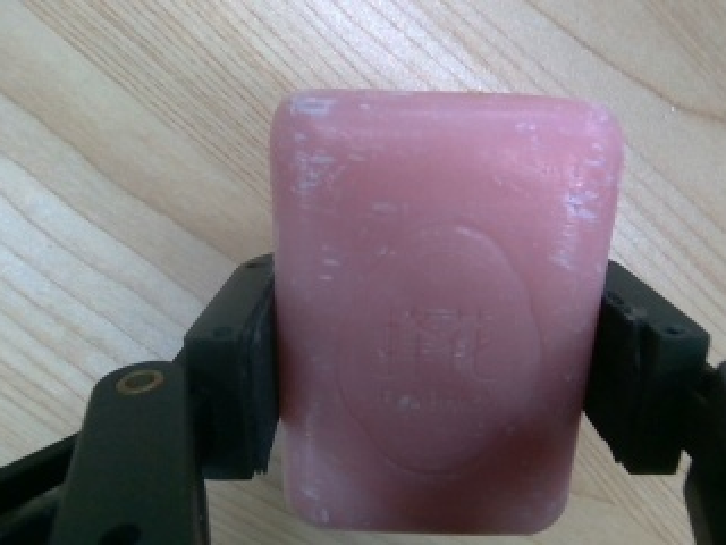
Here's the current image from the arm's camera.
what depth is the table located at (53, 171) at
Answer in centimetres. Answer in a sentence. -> From the viewpoint of this photo, the table located at (53, 171) is 12.3 centimetres away.
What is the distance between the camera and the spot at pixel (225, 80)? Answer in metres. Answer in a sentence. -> The range from the camera to the spot at pixel (225, 80) is 0.118 metres.
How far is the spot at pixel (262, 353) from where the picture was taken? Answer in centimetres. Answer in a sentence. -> In camera coordinates, the spot at pixel (262, 353) has a depth of 7.0 centimetres.
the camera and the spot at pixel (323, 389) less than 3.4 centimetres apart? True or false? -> False.
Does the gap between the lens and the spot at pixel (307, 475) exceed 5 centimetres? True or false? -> True.
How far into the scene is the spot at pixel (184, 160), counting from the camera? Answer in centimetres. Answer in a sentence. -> The range from the camera to the spot at pixel (184, 160) is 12.2 centimetres.
